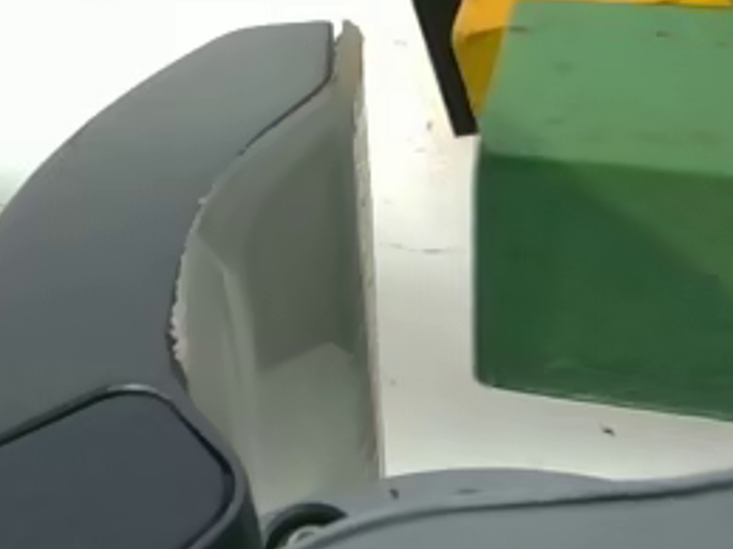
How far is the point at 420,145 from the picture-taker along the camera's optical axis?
27.6cm

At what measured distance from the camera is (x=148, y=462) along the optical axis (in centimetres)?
7.1

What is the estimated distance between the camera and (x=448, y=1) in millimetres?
247

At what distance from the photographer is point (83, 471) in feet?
0.234

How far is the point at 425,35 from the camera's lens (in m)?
0.255

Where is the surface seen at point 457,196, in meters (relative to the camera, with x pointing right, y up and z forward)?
(0.023, 0.020, 0.285)

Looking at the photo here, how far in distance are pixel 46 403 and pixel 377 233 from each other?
8.90 inches

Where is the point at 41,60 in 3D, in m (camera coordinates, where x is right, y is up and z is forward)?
(-0.086, 0.057, 0.286)

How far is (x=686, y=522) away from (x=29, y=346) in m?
0.046

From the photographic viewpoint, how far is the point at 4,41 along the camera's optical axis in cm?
28.5

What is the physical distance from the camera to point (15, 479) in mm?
72

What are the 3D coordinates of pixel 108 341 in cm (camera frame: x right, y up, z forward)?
(-1.8, -0.5, 7.9)

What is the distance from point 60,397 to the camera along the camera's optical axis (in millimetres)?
76

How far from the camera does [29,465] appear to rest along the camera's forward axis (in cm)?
7.2
